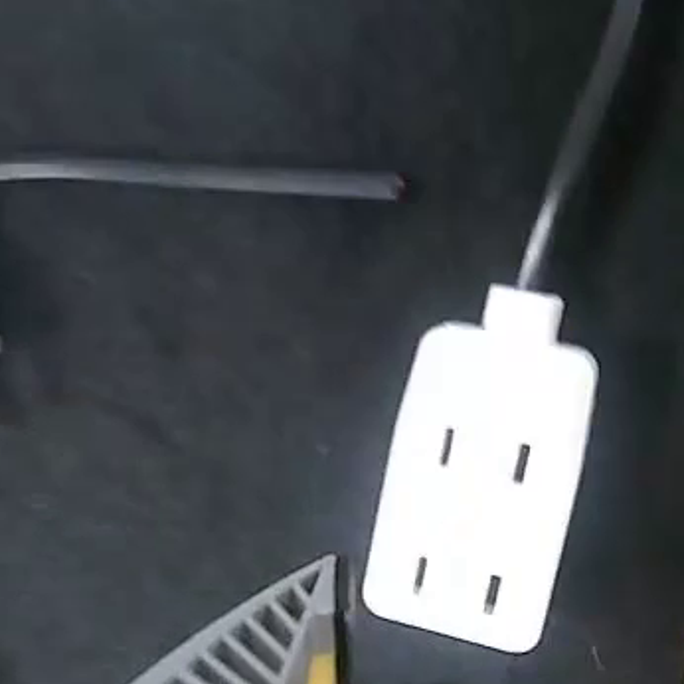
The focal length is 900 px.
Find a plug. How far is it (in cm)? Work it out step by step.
Pixel: (483, 471)
Edge pixels: (444, 634), (526, 291)
Apparent size = √((526 − 444)² + (634 − 291)²) = 353 px
True size ≈ 5.5 cm
Depth = focal length × true size ÷ apparent size = 900 × 5.5 ÷ 353 = 14.0 cm
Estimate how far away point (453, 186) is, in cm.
15.4
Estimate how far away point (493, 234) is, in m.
0.154
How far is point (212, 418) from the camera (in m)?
0.167
